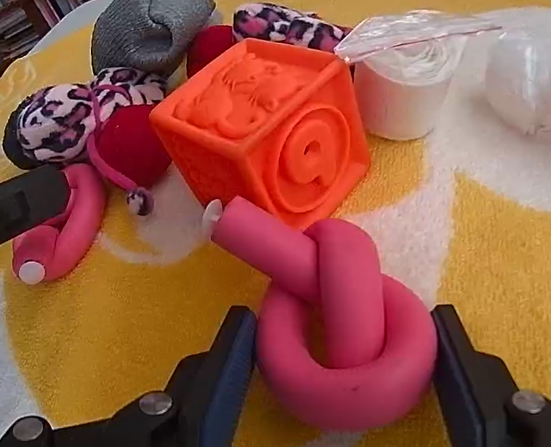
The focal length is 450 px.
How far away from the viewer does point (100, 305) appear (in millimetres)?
177

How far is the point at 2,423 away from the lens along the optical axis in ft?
0.507

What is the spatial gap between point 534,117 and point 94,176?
0.198m

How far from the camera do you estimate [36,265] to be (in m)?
0.159

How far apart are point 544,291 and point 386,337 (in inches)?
2.19

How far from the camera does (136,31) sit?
20.3 cm

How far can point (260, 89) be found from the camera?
0.144m

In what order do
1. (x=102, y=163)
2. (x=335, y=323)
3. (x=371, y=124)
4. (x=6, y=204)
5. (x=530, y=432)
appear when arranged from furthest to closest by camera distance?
1. (x=102, y=163)
2. (x=371, y=124)
3. (x=6, y=204)
4. (x=335, y=323)
5. (x=530, y=432)

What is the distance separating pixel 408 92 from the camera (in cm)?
14.7

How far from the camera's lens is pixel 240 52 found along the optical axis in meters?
0.166

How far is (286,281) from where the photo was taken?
0.119 metres

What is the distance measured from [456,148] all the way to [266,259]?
9.5 cm

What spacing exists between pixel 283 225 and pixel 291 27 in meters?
0.100

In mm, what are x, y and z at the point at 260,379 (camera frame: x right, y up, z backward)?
(-6, -48, -134)

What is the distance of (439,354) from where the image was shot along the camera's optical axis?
101mm

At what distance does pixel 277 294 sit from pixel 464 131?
0.347ft

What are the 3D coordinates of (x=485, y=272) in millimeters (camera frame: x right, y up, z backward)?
(66, -16, -129)

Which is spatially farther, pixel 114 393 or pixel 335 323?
pixel 114 393

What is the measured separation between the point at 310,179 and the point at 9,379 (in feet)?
0.527

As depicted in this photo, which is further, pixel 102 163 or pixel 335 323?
pixel 102 163

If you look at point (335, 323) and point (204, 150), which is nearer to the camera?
point (335, 323)

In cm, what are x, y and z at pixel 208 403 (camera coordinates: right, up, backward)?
(-1.4, -3.6, -8.5)

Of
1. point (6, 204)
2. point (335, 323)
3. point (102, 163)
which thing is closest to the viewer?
point (335, 323)
